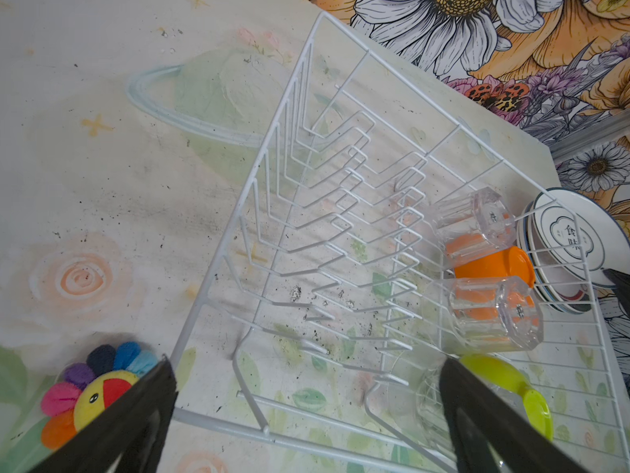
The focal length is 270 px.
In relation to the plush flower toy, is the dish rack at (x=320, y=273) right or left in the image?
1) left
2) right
2
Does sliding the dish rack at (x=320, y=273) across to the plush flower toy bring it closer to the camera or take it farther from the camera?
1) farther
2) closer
2
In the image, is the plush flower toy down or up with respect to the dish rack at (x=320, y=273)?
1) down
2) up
1
